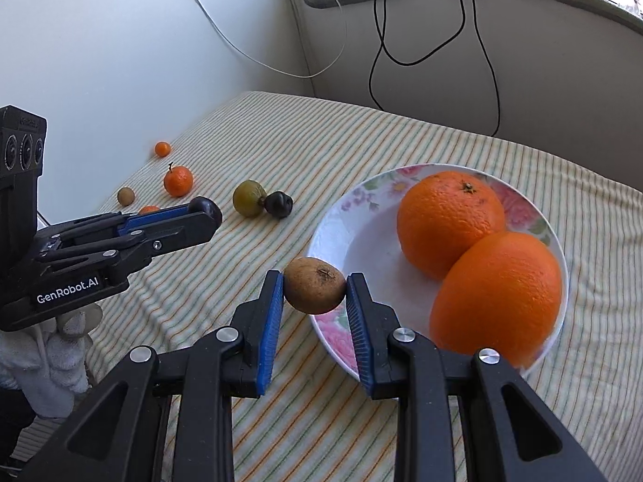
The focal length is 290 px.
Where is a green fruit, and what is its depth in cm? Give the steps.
Pixel: (248, 198)
Edge pixels: (244, 216), (253, 181)
Apparent size = √((253 - 244)² + (216 - 181)²) = 36 px
True size ≈ 3.4 cm
Distance from the camera = focal length × true size / apparent size = 290 × 3.4 / 36 = 27.4 cm
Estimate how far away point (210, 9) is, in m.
0.392
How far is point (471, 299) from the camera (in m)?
0.107
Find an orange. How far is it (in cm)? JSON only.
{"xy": [448, 210], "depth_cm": 15.0}
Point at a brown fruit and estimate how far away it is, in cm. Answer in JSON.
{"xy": [313, 284], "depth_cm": 11.2}
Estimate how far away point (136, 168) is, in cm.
40.9
